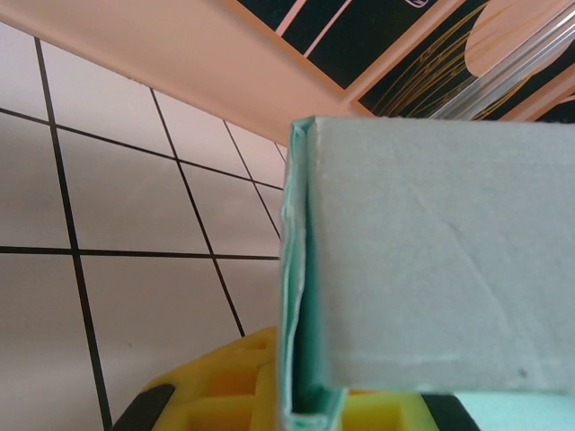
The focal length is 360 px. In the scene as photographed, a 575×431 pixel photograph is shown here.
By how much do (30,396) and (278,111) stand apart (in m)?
0.442

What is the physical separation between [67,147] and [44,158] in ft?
0.067

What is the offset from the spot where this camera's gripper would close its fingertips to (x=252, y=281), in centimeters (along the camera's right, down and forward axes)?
(-2.9, 1.8, 19.4)

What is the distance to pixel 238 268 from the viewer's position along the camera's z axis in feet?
0.936

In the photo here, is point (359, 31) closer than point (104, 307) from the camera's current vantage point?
No

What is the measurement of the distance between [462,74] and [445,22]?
0.153 m

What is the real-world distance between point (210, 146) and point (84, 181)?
0.161 m

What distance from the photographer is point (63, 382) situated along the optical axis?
0.153 metres

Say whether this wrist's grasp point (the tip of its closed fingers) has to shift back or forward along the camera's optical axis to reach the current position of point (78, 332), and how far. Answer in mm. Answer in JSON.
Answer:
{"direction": "forward", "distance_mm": 77}

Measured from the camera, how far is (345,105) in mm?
568

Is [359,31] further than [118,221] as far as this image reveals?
Yes

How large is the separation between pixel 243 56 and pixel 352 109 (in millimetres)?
236

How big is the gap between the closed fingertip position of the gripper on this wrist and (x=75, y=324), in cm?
13.1

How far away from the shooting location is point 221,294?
0.837 feet

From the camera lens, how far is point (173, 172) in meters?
0.300

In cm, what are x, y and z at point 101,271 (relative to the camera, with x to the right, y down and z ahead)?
(-10.4, 3.0, 19.8)

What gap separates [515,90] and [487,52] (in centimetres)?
10.3

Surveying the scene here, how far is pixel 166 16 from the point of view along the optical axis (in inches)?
13.38

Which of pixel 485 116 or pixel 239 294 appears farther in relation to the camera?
pixel 485 116

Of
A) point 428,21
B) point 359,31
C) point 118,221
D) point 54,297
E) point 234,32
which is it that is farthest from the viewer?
point 428,21

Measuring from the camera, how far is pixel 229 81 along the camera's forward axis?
0.431 m

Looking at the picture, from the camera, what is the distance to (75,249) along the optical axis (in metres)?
0.195

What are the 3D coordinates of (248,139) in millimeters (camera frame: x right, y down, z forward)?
(-48, -99, 453)

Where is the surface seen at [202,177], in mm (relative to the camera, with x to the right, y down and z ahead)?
(-77, -37, 328)

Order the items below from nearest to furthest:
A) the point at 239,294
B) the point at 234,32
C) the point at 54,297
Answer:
the point at 54,297
the point at 239,294
the point at 234,32

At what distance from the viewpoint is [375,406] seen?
5.9cm

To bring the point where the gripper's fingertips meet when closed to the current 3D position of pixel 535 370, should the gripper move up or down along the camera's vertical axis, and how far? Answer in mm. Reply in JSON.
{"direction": "up", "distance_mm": 19}
